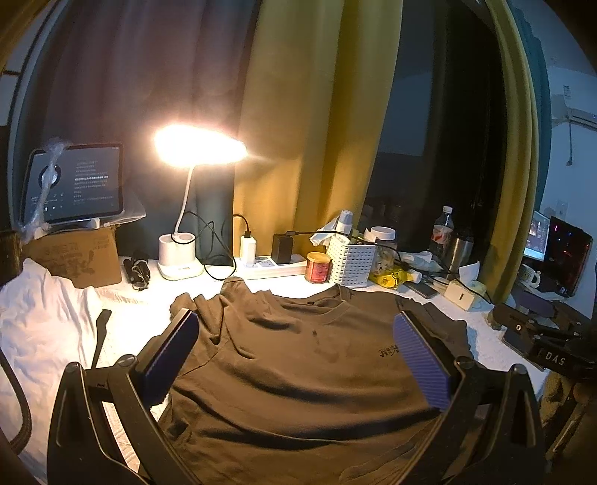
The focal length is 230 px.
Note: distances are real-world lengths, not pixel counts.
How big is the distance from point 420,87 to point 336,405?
4.105 feet

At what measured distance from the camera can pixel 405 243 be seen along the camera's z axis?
912mm

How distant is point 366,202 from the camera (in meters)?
0.863

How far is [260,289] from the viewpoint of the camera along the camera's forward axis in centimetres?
47.9

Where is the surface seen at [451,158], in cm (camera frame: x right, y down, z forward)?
(75.5, -43.1, 87.1)

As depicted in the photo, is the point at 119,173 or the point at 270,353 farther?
the point at 119,173

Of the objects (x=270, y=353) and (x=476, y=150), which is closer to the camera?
(x=270, y=353)

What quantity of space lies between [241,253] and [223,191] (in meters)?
0.148

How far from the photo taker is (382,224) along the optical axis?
0.890 m

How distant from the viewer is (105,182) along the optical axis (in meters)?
0.311

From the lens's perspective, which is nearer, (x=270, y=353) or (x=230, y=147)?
(x=270, y=353)

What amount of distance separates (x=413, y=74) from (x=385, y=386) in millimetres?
1204

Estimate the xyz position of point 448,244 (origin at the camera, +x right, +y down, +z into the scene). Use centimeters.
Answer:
(47.0, -0.7, 60.1)

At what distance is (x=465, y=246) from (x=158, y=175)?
815mm

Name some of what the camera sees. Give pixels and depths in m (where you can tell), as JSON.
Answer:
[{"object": "cardboard box", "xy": [78, 257]}, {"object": "lit desk lamp", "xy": [200, 149], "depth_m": 0.315}, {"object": "tablet", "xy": [73, 183]}]

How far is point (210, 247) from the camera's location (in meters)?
0.528

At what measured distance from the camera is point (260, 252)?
0.564m

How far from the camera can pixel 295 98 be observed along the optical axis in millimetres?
399
